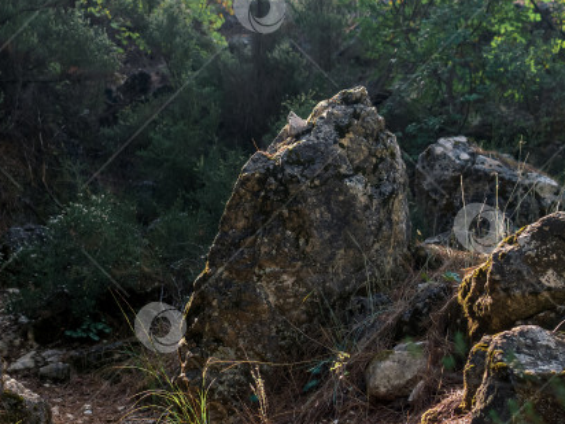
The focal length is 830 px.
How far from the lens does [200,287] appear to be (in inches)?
205

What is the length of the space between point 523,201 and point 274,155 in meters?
2.49

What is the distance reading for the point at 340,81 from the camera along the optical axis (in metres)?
10.6

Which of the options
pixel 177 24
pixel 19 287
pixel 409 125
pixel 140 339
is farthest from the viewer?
pixel 177 24

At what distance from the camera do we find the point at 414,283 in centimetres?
531

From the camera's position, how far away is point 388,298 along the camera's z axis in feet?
17.0

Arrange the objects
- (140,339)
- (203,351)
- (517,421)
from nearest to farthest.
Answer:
(517,421)
(203,351)
(140,339)

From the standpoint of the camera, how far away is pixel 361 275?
17.3 feet

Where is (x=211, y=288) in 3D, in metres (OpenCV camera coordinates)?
(-0.44, 0.48, 5.14)

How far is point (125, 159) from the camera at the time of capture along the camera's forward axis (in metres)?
10.4

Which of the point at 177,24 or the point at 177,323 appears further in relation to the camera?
the point at 177,24

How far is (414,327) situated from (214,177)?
169 inches

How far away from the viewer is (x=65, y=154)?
10123mm

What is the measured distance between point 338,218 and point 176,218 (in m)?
3.35

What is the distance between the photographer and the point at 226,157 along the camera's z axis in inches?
377

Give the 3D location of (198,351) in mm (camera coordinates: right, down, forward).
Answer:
(-531, 880, 5141)

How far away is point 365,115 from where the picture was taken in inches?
218

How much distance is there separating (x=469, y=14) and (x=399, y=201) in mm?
4957

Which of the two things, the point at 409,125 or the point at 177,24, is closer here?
the point at 409,125

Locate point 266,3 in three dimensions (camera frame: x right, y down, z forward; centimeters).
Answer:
(-22, -284, 1136)

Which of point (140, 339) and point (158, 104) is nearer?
point (140, 339)

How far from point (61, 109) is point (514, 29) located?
18.6 feet

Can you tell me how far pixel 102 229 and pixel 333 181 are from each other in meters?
3.02
